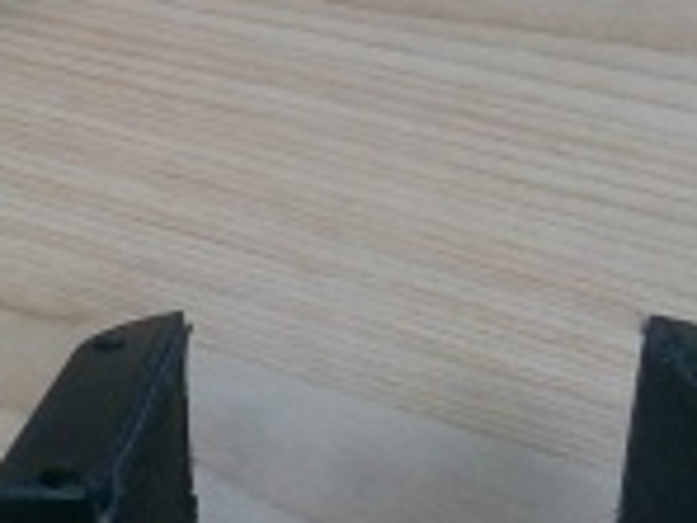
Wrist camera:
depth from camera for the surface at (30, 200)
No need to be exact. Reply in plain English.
The depth is 161 mm.
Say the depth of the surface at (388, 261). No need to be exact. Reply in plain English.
Its depth is about 157 mm.
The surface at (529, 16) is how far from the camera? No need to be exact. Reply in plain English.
Looks like 193 mm.
